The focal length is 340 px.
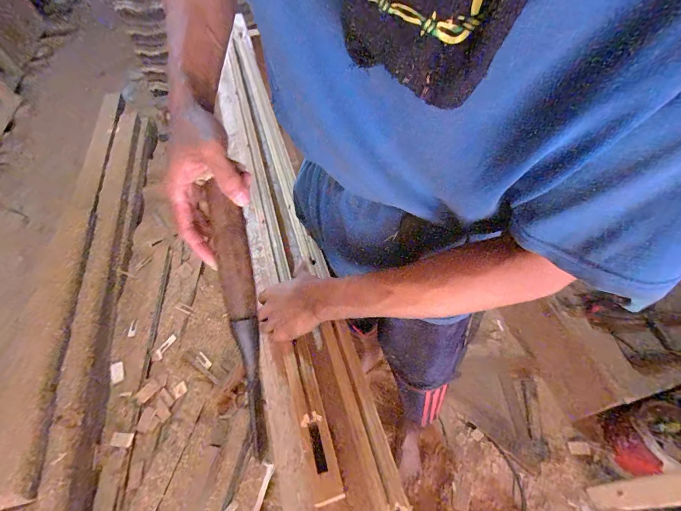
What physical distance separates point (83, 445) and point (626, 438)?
5.360 ft

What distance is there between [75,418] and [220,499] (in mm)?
528

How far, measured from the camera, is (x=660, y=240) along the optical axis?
0.703 feet

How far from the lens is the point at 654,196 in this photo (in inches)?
8.12

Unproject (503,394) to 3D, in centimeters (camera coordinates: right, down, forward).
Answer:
(56.8, 48.6, 117.7)

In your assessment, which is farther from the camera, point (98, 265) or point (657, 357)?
point (98, 265)

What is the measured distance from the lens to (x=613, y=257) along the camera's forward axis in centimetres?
23.7

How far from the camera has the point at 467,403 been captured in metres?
1.169

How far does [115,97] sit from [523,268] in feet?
8.891

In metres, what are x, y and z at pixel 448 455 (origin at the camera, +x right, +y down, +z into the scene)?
(0.342, 0.634, 1.069)

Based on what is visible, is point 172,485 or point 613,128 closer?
point 613,128

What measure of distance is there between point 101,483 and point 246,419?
43.9 cm

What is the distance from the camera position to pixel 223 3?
0.370 metres

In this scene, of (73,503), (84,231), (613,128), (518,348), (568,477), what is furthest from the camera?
(84,231)

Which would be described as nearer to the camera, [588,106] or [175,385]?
[588,106]

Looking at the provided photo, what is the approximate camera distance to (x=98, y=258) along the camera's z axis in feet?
4.490

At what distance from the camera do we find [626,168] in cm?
20.4

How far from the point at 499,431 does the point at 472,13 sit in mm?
1248

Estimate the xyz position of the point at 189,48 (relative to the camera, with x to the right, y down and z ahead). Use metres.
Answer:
(-0.163, -0.223, 0.362)

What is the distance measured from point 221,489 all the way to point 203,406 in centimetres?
25.1

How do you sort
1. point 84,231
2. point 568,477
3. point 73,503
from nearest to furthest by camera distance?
point 73,503
point 568,477
point 84,231

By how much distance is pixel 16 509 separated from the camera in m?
0.854

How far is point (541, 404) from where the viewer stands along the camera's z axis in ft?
3.785
